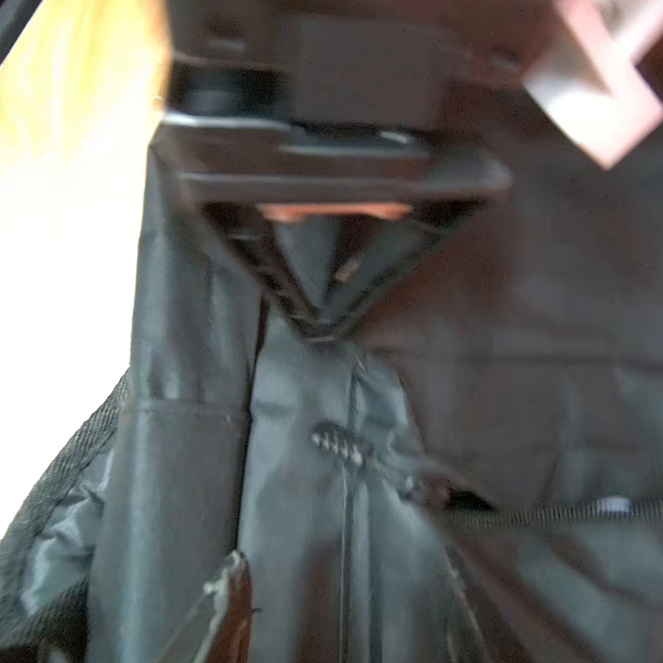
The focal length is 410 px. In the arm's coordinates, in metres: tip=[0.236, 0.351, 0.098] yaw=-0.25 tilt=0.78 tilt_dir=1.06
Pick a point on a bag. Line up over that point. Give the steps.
Bag: at (524, 502)
Spot straight below the gripper: (303, 535)
Gap right in the picture ≈ 0.093 m
Gap up in the picture ≈ 0.007 m
Picture right, in the arm's axes = (cos(yaw), sin(yaw)) = (cos(-0.25), sin(-0.25)) = (0.969, -0.247)
Picture up, in the arm's axes = (-sin(yaw), cos(yaw)) = (0.247, 0.969)
Move = gap right × picture right + gap up × picture up = 0.093 × (0.969, -0.247) + 0.007 × (0.247, 0.969) = (0.092, -0.016) m
Goal = tip + move = (0.236, 0.351) + (0.092, -0.016) = (0.328, 0.335) m
Length of the move = √(0.092² + (-0.016)²) = 0.093 m
Lined up to begin with (within 0.02 m)? 0.093 ≥ 0.02, so no
